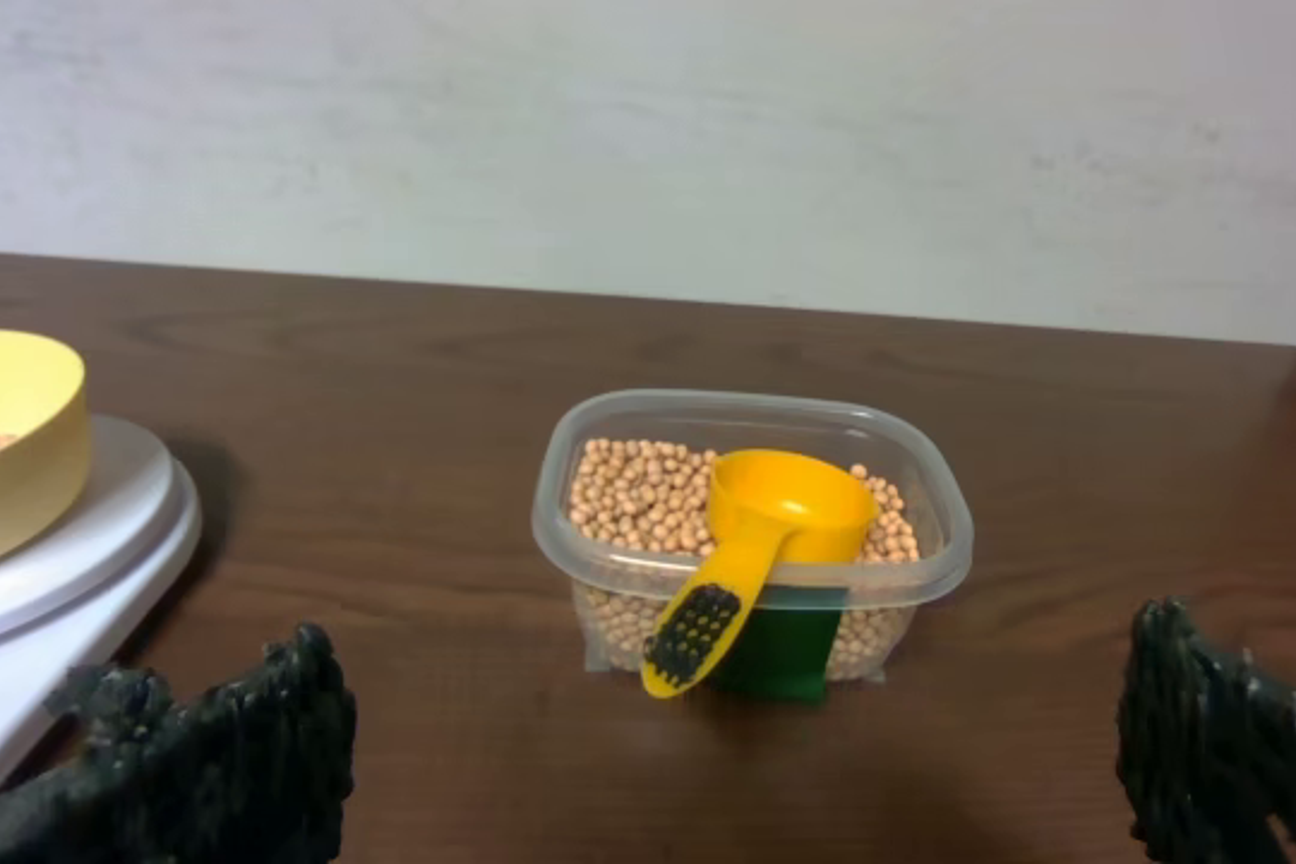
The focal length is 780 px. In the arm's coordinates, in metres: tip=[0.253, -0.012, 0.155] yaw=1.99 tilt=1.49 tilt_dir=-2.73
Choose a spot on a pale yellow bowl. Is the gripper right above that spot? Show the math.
Pale yellow bowl: at (18, 368)
Spot straight below the gripper: below the image
Offset right in the image: about -0.279 m
Offset up in the image: about 0.215 m
Image right, in the arm's axes = (cos(yaw), sin(yaw)) = (cos(1.99), sin(1.99)) = (-0.407, 0.913)
Image up, in the arm's axes = (-sin(yaw), cos(yaw)) = (-0.913, -0.407)
Move = offset right * image right + offset up * image up = -0.279 * (-0.407, 0.913) + 0.215 * (-0.913, -0.407) = (-0.083, -0.342) m
New position = tip + move = (0.253, -0.012) + (-0.083, -0.342) = (0.170, -0.354) m
Length of the move = sqrt((-0.083)^2 + (-0.342)^2) = 0.352 m
Lined up (within 0.02 m)? 0.352 >= 0.02, so no
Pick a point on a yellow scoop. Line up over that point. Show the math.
Yellow scoop: at (798, 500)
Spot straight below the gripper: below the image
Offset right in the image: about 0.038 m
Offset up in the image: about 0.194 m
Image right, in the arm's axes = (cos(yaw), sin(yaw)) = (cos(1.99), sin(1.99)) = (-0.407, 0.913)
Image up, in the arm's axes = (-sin(yaw), cos(yaw)) = (-0.913, -0.407)
Move = offset right * image right + offset up * image up = 0.038 * (-0.407, 0.913) + 0.194 * (-0.913, -0.407) = (-0.193, -0.044) m
New position = tip + move = (0.253, -0.012) + (-0.193, -0.044) = (0.060, -0.056) m
Length of the move = sqrt((-0.193)^2 + (-0.044)^2) = 0.198 m
Lined up before the move (within 0.02 m)? 0.198 >= 0.02, so no
